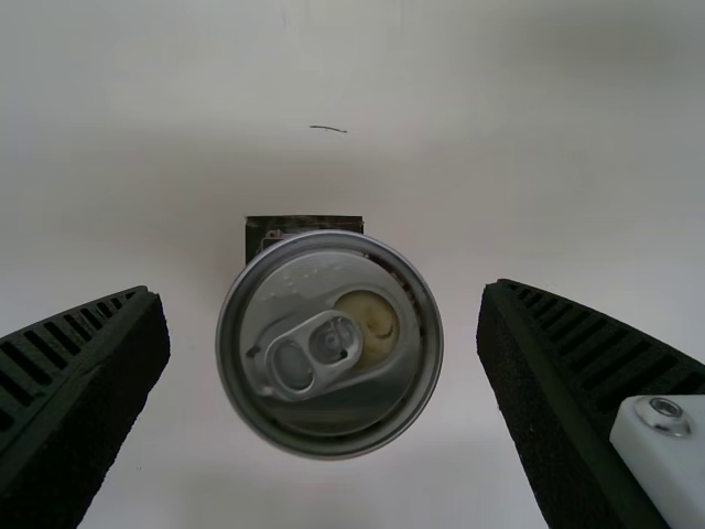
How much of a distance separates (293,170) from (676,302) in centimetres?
26.8

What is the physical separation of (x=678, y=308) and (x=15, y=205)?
0.41 m

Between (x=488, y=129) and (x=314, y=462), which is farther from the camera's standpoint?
(x=488, y=129)

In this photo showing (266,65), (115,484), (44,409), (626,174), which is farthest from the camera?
(626,174)

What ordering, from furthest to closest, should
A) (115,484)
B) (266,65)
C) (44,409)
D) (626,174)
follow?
(626,174) > (266,65) > (115,484) > (44,409)

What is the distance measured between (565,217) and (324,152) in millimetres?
163

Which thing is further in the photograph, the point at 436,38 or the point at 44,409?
the point at 436,38

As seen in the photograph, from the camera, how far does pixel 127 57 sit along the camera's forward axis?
25.6cm

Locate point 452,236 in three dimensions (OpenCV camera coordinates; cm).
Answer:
(6.2, -1.3, 26.9)

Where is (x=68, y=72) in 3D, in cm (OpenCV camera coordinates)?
(-16.7, -10.9, 25.0)

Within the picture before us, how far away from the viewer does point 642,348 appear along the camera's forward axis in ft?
0.27

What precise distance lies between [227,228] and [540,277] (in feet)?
0.65

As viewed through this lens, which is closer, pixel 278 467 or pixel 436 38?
pixel 278 467

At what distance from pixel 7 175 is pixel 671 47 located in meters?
0.45

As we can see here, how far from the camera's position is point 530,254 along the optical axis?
275 millimetres

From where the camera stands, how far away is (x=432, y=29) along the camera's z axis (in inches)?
11.26

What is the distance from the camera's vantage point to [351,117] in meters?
0.27

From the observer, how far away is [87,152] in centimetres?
24.6

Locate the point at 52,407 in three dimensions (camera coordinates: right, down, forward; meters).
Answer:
(-0.052, 0.026, 0.074)

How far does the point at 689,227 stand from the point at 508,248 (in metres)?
0.14

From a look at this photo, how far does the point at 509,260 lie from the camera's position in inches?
10.73

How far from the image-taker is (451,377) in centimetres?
25.8

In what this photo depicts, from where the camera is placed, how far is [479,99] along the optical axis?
0.932 ft
